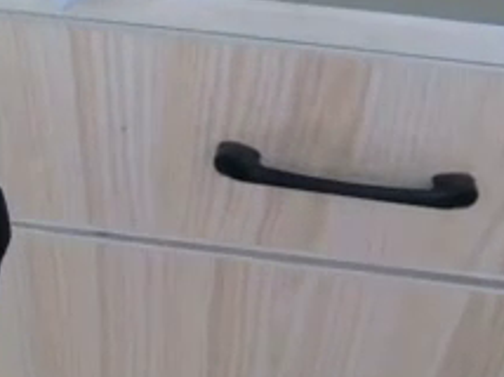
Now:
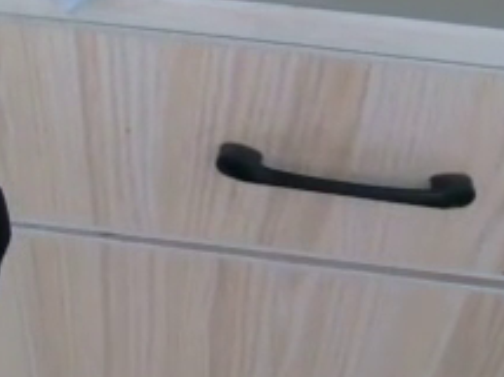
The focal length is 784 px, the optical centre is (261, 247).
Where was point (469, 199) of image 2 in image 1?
[472, 199]
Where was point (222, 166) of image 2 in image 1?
[220, 164]
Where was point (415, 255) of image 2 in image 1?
[416, 255]
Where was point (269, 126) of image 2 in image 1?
[268, 124]
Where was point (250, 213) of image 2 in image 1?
[248, 212]
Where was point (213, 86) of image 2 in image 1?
[210, 83]
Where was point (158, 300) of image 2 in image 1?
[156, 300]
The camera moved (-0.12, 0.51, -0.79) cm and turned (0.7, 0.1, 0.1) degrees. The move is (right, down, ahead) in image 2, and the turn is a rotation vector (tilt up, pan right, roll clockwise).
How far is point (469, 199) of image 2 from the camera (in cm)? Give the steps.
In image 1: (472, 199)
Lens distortion: small
With the camera's turn undone = (472, 199) rotated by (-0.7, -0.1, -0.1) degrees = (470, 208)
Disparity in y = 208 - 199 = 9 px, too small to triangulate
Depth by eye ≈ 40.7 cm
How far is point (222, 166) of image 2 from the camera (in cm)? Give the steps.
In image 1: (220, 164)
Lens distortion: small
With the camera's turn undone = (220, 164) rotated by (-0.7, -0.1, -0.1) degrees = (219, 174)
Disparity in y = 174 - 166 = 8 px, too small to triangulate
Depth by eye ≈ 40.7 cm
